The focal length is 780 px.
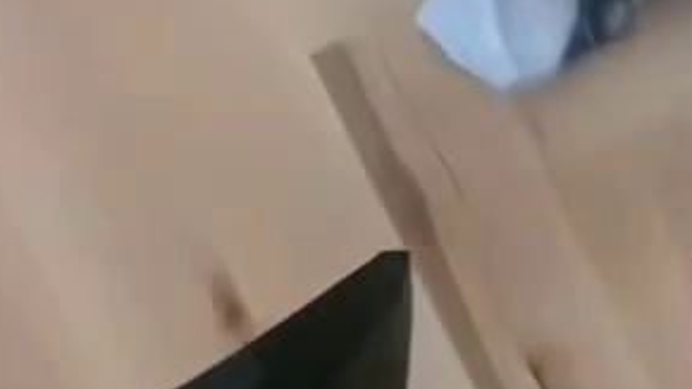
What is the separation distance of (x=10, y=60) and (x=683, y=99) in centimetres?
18.4

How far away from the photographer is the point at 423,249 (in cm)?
21.3

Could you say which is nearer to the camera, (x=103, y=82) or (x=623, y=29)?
(x=623, y=29)

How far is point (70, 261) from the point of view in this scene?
23.1 cm

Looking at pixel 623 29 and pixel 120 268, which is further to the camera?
pixel 120 268

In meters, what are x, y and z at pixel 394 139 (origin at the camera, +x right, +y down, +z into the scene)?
(0.014, -0.015, 0.212)

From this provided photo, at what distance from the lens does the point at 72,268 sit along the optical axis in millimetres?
231

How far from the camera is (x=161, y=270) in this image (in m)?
0.23

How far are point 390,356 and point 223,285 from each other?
0.456ft

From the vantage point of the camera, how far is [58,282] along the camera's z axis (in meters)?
0.23

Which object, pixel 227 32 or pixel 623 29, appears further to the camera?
pixel 227 32

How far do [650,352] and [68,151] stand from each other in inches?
6.68

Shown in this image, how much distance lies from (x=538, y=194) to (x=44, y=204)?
0.14 meters

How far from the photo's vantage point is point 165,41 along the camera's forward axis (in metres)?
0.22

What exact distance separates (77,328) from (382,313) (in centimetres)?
16.4

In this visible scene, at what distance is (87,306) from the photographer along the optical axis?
231 millimetres

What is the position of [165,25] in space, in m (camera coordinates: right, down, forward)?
(-0.048, -0.046, 0.220)

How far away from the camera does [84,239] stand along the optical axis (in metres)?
0.23

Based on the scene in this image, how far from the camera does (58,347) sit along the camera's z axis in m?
0.23

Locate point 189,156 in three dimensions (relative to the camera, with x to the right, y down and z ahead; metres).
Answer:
(-0.041, -0.011, 0.222)
